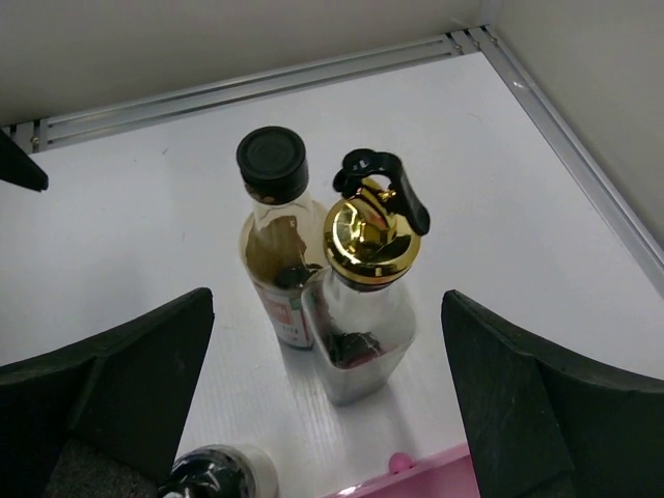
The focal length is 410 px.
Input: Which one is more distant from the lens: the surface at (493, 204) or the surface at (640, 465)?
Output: the surface at (493, 204)
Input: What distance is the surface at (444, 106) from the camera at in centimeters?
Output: 53.4 cm
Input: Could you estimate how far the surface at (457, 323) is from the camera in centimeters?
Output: 12.7 cm
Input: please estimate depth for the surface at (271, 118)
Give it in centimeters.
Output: 52.3 cm
